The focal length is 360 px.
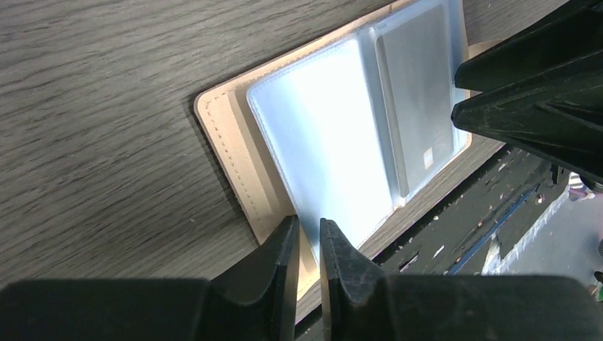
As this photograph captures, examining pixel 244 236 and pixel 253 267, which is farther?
pixel 244 236

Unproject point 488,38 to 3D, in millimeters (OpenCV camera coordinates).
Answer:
(118, -84, 221)

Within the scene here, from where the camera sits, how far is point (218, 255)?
14.1cm

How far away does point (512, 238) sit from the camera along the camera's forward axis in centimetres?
32.0

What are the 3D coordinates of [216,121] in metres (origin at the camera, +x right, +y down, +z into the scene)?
(-0.030, -0.017, 0.125)

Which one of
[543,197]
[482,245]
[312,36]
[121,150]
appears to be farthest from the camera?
[543,197]

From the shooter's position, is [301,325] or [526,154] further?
[526,154]

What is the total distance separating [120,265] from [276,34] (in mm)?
99

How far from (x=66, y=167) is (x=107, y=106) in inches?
0.84

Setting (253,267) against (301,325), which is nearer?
(253,267)

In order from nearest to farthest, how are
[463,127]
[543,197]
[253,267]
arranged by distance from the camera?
[253,267] → [463,127] → [543,197]

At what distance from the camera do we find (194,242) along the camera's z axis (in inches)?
5.27

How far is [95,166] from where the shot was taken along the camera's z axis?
109mm

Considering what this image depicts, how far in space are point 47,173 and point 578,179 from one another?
48.4cm

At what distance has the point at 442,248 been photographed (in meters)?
0.249

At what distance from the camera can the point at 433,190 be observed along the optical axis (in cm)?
22.6

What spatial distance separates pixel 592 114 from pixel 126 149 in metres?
0.183

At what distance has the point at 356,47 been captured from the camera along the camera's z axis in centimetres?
15.0

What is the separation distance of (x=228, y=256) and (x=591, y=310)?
0.128 m

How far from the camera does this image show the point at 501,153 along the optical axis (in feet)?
0.903

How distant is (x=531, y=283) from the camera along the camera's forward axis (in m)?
0.033

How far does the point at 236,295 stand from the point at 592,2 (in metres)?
0.191

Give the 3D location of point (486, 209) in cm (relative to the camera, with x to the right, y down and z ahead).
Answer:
(14.9, 3.1, 27.8)
